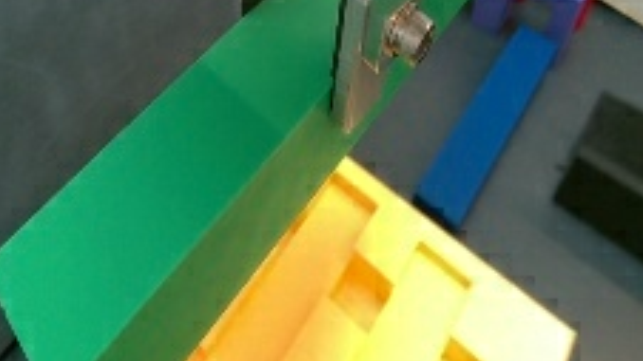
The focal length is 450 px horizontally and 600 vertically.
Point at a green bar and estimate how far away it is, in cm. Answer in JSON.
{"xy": [106, 291], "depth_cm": 10.0}
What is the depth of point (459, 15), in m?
0.502
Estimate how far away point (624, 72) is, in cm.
44.7
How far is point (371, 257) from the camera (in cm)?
30.0
